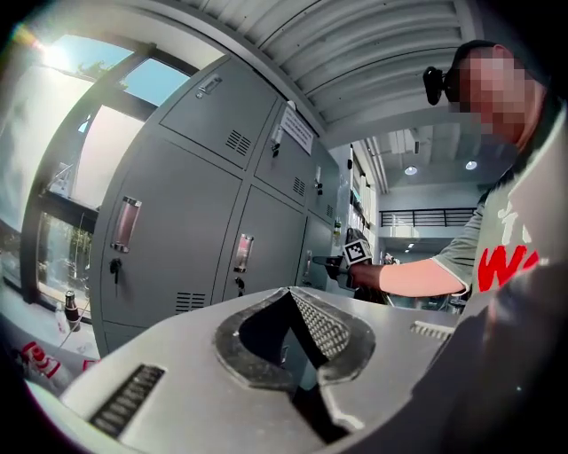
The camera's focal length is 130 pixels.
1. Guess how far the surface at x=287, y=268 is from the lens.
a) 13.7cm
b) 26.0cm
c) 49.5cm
c
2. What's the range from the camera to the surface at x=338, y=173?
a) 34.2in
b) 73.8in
a
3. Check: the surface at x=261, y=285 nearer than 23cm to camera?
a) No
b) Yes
a
